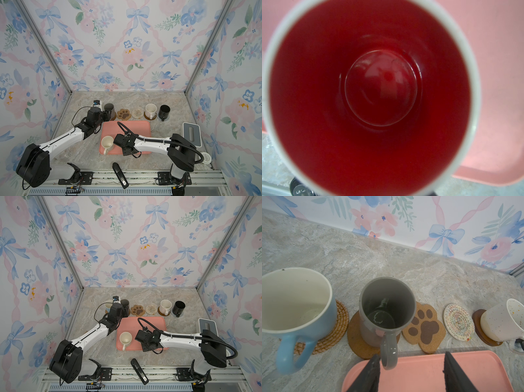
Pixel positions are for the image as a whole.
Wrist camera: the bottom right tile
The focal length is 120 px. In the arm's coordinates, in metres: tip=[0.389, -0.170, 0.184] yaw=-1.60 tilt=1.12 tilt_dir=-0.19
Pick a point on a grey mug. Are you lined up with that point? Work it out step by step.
Grey mug: at (386, 312)
Spot straight below the gripper: (389, 369)
Offset right in the image: about -0.003 m
Offset up in the image: about 0.111 m
Image right, in the arm's axes = (cos(yaw), sin(yaw)) = (cos(-1.60), sin(-1.60)) = (-0.029, -1.000)
Image up, in the arm's axes = (-sin(yaw), cos(yaw)) = (1.000, -0.029)
Move = offset right * image right + offset up * image up = -0.003 * (-0.029, -1.000) + 0.111 * (1.000, -0.029) = (0.111, 0.000) m
New position = tip + move = (0.389, -0.170) + (0.111, 0.000) = (0.500, -0.170) m
Distance to move = sqrt(0.111^2 + 0.000^2) = 0.111 m
Lined up (within 0.02 m)? 0.111 >= 0.02, so no
